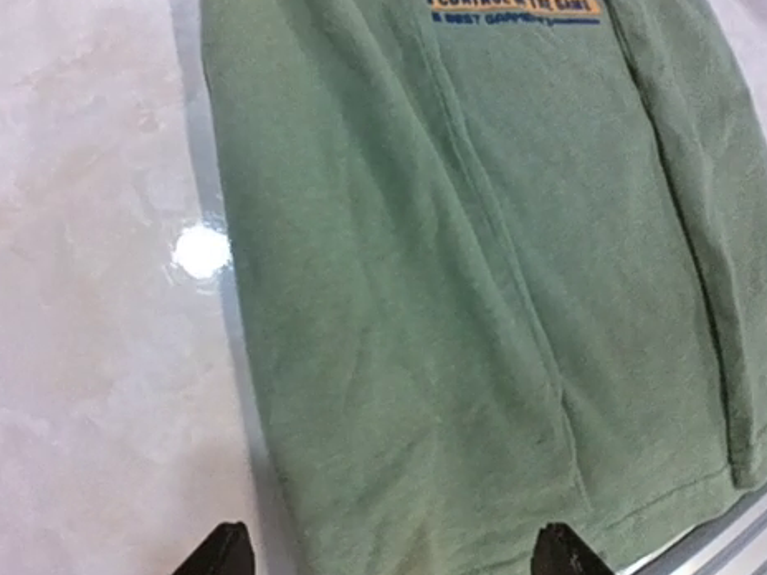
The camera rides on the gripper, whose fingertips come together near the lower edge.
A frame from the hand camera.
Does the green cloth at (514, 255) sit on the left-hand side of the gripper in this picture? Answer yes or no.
No
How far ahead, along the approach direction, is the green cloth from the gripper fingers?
Around 123 mm forward.
